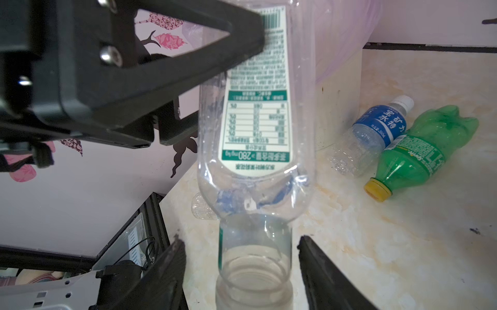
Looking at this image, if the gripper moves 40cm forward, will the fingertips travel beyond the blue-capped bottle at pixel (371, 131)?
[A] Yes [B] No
[A] Yes
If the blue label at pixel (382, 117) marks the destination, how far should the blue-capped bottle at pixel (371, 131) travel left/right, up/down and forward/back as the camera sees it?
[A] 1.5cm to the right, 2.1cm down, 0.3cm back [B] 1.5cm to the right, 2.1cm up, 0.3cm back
[B] 1.5cm to the right, 2.1cm up, 0.3cm back
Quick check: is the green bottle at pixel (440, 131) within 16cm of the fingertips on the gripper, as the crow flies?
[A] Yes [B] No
[B] No
